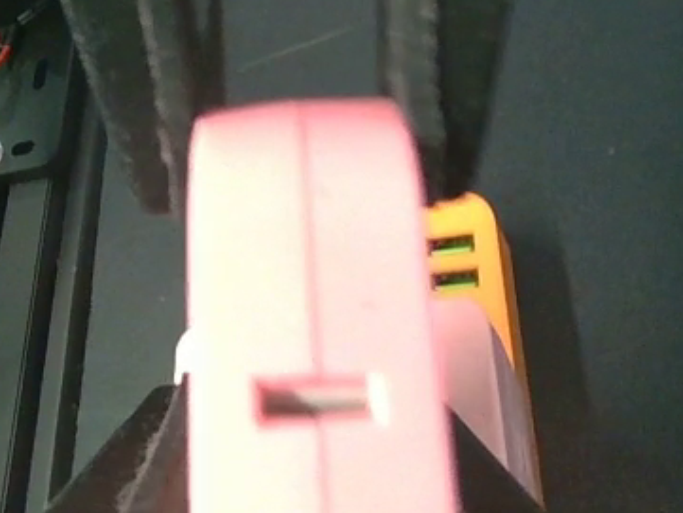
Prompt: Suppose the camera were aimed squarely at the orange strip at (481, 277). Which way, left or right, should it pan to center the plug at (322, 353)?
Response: left

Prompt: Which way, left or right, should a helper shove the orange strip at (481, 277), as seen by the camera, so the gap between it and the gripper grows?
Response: right

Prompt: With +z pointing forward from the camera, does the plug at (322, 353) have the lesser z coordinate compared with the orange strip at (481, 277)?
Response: yes

